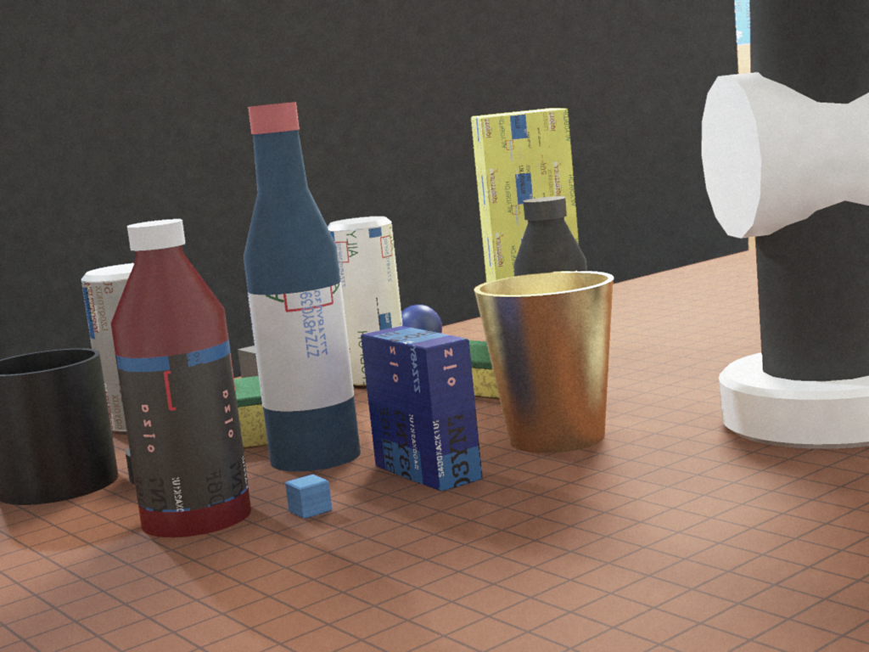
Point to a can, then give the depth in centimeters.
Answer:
(367, 283), 98.9 centimeters

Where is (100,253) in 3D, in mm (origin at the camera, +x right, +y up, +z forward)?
(-362, 79, 1355)

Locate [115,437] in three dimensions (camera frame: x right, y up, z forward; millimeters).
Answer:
(-239, -84, 935)

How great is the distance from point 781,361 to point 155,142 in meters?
0.842

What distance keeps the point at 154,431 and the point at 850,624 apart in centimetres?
37.5

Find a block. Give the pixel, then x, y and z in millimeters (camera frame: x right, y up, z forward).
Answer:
(308,496), at (-71, -96, 703)

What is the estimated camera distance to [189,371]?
0.681 meters

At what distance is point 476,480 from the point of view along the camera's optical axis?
2.427 feet

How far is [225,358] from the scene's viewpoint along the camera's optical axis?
70.0cm

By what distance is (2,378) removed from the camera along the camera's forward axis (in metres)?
0.772

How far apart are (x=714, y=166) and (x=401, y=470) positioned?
27.1 cm

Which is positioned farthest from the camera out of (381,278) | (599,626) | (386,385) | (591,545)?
(381,278)

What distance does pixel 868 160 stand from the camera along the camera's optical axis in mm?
715

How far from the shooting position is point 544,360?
0.763m

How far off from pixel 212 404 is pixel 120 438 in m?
0.268

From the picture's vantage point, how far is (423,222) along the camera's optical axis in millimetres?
1628

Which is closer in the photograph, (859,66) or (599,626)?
(599,626)

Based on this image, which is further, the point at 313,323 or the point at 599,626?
the point at 313,323

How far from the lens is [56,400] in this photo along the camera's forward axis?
2.553 ft
